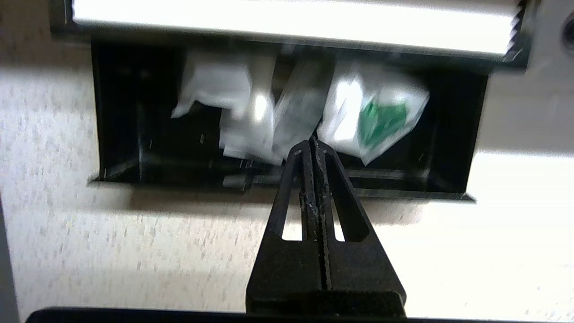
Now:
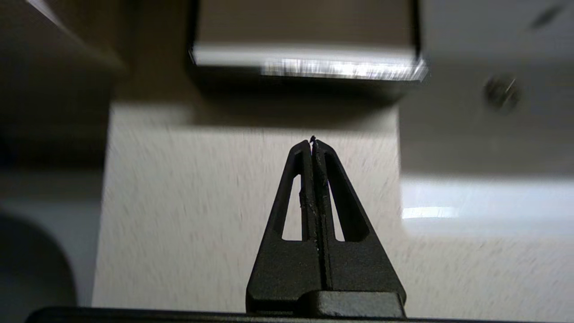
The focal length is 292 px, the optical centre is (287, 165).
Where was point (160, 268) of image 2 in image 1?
[99, 299]
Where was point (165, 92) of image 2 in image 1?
[57, 49]
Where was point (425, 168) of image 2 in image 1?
hidden
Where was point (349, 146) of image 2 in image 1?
hidden
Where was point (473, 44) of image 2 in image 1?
out of view
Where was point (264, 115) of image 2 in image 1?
hidden
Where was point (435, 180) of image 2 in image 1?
hidden
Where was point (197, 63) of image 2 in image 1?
[75, 25]
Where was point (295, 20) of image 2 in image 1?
out of view
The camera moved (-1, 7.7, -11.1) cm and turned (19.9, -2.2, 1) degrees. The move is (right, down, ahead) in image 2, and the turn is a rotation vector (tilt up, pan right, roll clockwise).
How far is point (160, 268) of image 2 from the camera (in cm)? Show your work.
Same point in image 1: (99, 299)
Lens distortion: small
Corrected for the turn = (99, 299) rotated by (-19.9, 2.2, -1) degrees = (70, 450)
Parallax in y = 450 − 268 = 182 px
Pixels from centre = 450 − 165 = 285 px
Depth = (focal length × move down − pixels from centre × move ahead) / parallax = (292 × 7.7 − 285 × (-11.1)) / 182 = (2248.4 − (-3163.5)) / 182 = 5411.9 / 182 = 29.7 cm
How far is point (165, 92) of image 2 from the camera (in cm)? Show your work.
Same point in image 1: (57, 49)
Lens distortion: small
Corrected for the turn = (57, 49) rotated by (-19.9, 2.2, -1) degrees = (88, 161)
Parallax in x = 88 − 165 = -77 px
Pixels from centre = 88 − 287 = -199 px
Depth = (focal length × move right − pixels from centre × move ahead) / parallax = (292 × (-1) − (-199) × (-11.1)) / (-77) = (-292 − 2208.9) / (-77) = -2500.9 / (-77) = 32.5 cm
